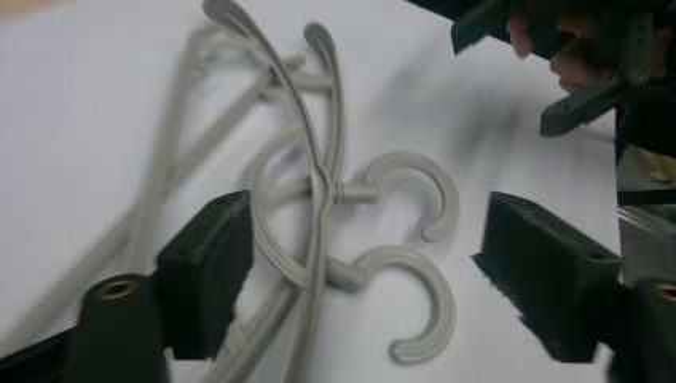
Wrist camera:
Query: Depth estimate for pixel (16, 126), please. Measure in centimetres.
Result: roughly 22.3 cm
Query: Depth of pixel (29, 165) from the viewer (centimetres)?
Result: roughly 20.9 cm
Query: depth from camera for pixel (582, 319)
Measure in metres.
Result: roughly 0.068 m
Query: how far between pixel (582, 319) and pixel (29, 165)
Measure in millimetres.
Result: roughly 278 mm
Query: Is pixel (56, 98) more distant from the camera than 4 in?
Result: yes
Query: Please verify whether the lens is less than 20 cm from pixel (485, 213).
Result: no
